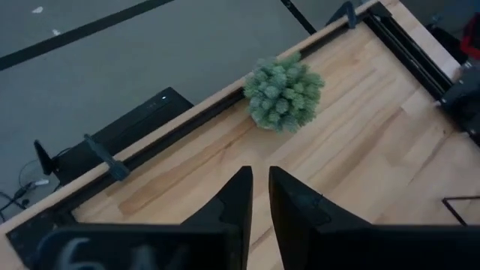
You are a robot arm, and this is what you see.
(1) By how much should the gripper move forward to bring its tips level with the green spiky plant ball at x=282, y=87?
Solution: 32.2 centimetres
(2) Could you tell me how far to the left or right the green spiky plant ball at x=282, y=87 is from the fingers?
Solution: right: 5.8 centimetres
